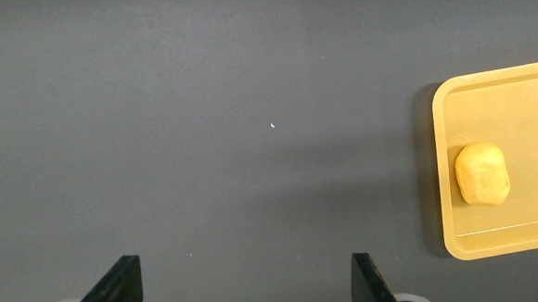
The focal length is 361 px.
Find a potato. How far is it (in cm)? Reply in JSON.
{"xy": [480, 174], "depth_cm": 46.7}
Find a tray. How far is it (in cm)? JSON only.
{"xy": [527, 101], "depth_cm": 49.6}
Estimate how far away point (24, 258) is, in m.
0.512
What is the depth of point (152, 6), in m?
0.464
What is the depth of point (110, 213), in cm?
50.6
